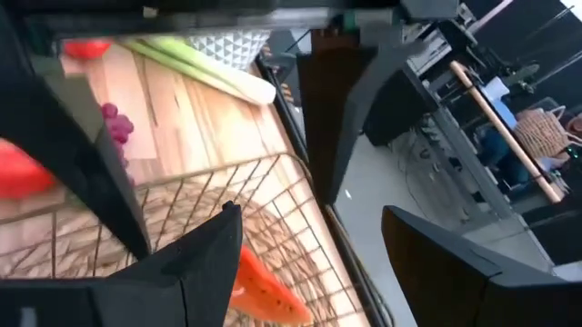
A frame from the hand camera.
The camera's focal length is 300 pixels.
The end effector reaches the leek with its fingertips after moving 0.15m left, 0.04m up and 0.41m forward.
